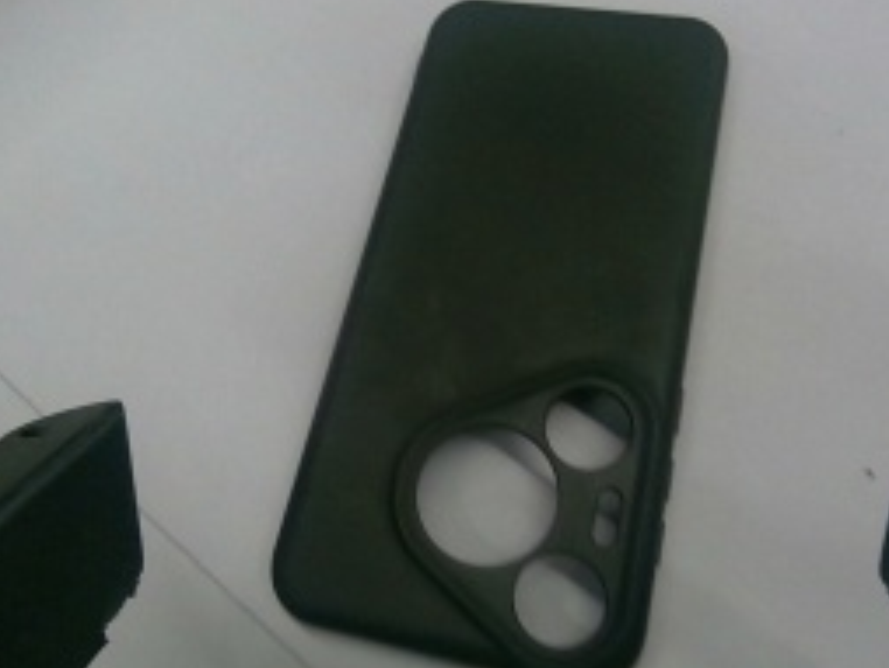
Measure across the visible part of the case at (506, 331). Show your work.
Actual size ≈ 7.5 cm
Edges: (351, 303), (682, 364)
Apparent size = √((682 − 351)² + (364 − 303)²) = 337 px
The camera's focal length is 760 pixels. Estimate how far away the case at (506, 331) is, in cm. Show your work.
Depth = focal length × actual size ÷ apparent size = 760 × 7.5 ÷ 337 = 16.9 cm
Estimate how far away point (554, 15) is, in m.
0.20
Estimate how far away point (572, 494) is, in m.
0.16
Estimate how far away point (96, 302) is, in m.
0.20
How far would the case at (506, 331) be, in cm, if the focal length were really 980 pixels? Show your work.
Depth = focal length × actual size ÷ apparent size = 980 × 7.5 ÷ 337 = 21.8 cm
